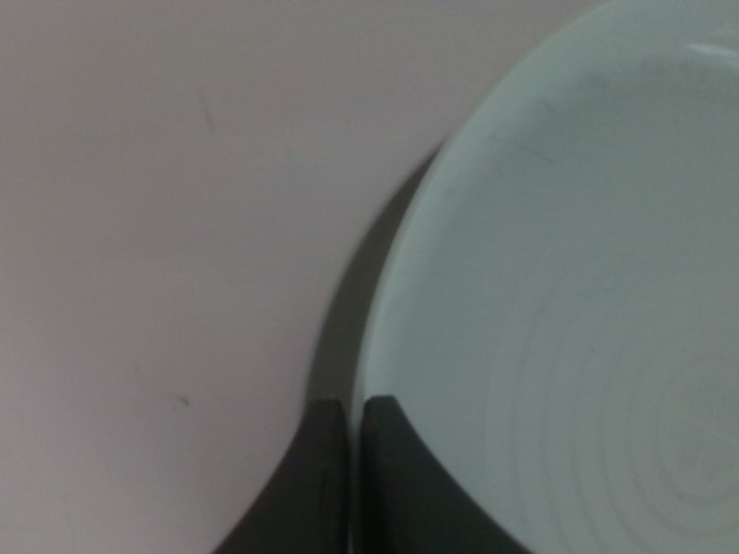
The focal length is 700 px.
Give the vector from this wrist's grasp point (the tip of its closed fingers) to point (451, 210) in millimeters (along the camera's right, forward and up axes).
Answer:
(19, 29, 45)

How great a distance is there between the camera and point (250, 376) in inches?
6.75

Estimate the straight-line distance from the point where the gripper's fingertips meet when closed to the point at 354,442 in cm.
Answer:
0.3

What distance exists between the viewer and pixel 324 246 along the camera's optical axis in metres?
0.182

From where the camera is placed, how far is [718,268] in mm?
163

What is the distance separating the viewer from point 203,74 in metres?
0.178

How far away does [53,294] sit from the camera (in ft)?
0.519

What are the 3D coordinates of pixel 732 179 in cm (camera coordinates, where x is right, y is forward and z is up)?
(8.3, 16.6, 2.3)

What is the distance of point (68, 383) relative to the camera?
15.7cm

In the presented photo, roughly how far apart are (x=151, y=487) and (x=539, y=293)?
3.89 inches

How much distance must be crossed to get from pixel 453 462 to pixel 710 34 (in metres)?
0.111

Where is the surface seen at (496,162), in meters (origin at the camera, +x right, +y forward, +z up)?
(0.027, 0.151, 0.025)

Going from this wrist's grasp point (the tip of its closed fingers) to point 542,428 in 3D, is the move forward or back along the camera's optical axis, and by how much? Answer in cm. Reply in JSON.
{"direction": "forward", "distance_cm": 3.0}

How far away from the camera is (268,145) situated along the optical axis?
0.590 feet

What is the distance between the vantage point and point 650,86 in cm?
16.0

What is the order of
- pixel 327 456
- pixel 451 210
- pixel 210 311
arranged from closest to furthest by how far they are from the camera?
pixel 327 456, pixel 451 210, pixel 210 311

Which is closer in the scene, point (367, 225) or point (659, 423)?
point (659, 423)

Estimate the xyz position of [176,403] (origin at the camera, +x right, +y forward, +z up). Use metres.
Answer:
(-0.046, 0.164, -0.030)

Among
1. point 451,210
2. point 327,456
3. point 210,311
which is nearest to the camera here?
point 327,456

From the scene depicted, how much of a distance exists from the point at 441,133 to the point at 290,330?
0.070 meters

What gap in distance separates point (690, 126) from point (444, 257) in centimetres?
6.7

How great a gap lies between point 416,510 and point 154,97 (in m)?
0.131

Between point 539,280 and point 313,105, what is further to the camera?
point 313,105

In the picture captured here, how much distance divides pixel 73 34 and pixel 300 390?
105mm

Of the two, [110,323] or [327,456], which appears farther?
[110,323]

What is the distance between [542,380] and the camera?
0.150m

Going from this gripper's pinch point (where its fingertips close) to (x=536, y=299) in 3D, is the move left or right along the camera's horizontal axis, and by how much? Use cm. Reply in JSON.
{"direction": "right", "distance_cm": 3.7}
